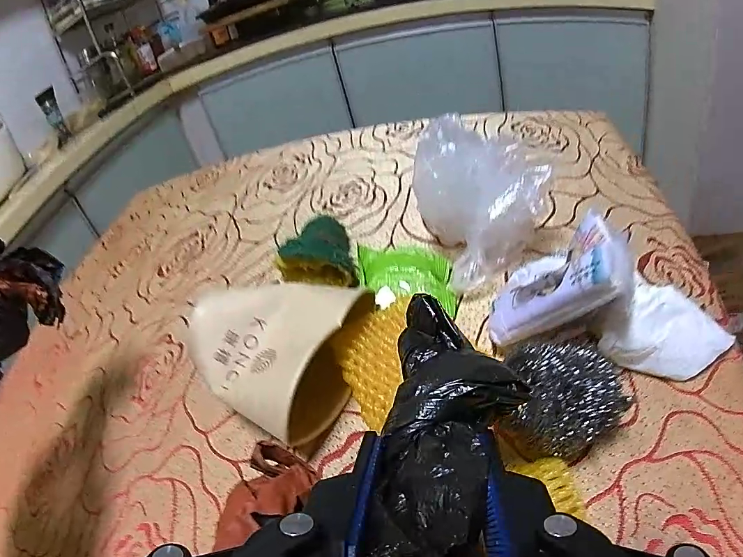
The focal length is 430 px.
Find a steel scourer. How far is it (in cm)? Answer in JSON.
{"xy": [572, 399], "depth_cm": 15.3}
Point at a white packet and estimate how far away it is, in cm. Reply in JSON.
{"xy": [565, 288], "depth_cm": 17.3}
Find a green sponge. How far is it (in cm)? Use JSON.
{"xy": [321, 253], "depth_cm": 25.3}
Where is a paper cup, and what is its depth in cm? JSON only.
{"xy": [279, 351], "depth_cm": 19.7}
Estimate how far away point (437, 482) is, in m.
0.099
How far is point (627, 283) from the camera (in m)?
0.163
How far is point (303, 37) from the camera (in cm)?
75.8
